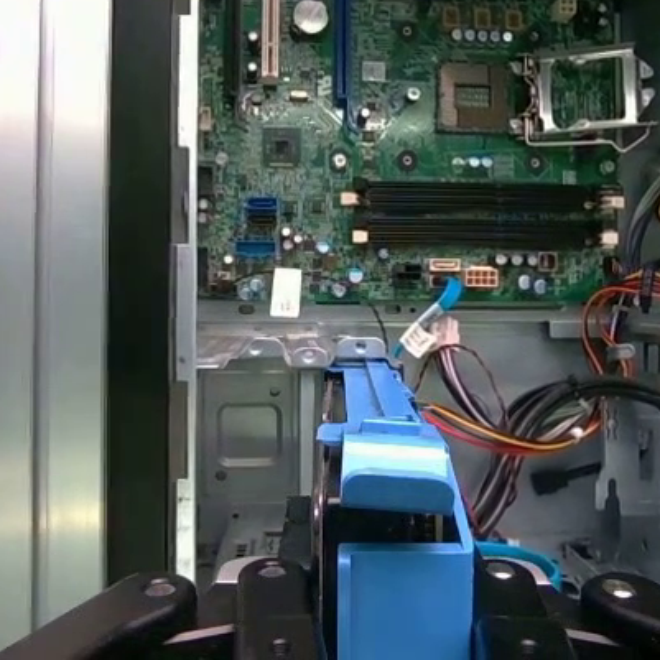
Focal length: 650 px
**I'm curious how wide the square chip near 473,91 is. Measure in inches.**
1.6 inches.

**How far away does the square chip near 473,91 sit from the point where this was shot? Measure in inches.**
14.7 inches.

